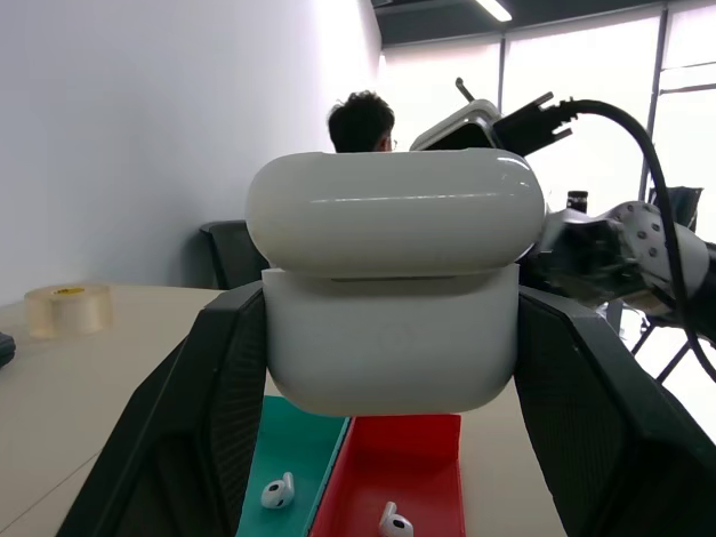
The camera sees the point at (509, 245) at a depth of 8cm.
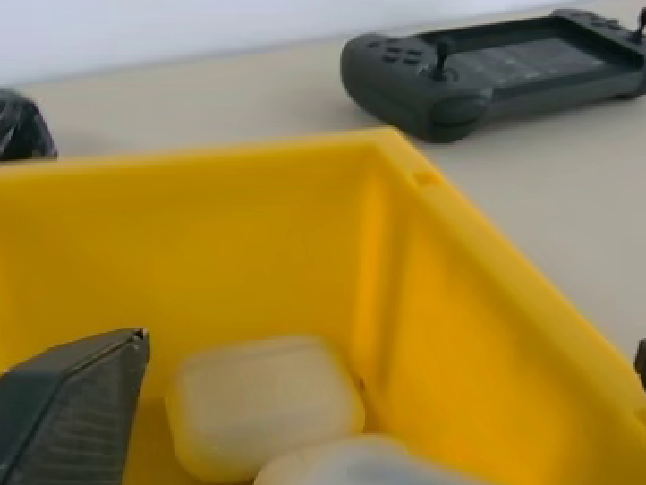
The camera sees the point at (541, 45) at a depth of 55cm.
